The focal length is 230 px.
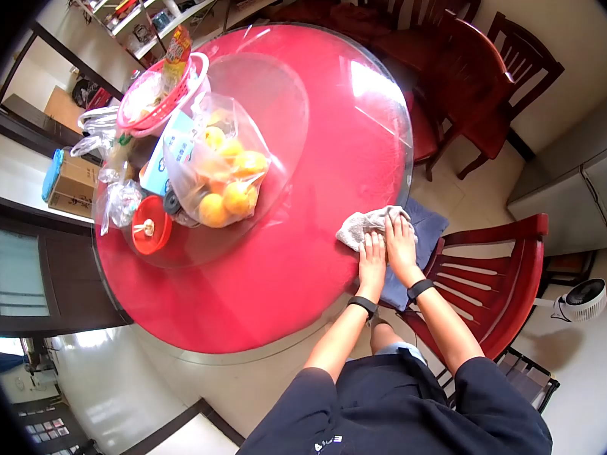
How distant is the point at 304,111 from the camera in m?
0.625

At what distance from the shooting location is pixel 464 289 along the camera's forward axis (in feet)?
1.771

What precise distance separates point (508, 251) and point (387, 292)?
0.449m

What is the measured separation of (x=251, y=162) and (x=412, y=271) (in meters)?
0.439

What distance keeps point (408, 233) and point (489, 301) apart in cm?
29.0

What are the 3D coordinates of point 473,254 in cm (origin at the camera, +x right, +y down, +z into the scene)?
(50.5, 8.0, 56.0)

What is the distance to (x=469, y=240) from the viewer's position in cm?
60.2

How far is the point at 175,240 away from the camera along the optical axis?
0.654 m

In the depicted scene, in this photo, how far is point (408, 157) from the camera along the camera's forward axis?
0.568m

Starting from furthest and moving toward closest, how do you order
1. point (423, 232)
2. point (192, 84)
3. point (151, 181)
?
point (423, 232), point (192, 84), point (151, 181)

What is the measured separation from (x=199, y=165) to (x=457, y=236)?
2.612 feet

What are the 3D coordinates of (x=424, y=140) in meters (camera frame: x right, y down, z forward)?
(0.566, -0.419, 0.944)

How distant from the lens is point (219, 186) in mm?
539

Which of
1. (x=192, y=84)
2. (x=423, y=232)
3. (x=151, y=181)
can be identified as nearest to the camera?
(x=151, y=181)

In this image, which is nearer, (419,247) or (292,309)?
(292,309)

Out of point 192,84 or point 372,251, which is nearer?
point 372,251

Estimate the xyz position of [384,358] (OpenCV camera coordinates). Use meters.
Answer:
(0.201, 0.333, 0.502)

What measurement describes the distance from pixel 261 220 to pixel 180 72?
544 millimetres

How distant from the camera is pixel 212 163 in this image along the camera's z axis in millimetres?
446

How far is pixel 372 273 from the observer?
496 mm

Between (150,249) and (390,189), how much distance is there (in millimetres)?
723

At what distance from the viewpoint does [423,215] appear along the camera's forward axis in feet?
2.541
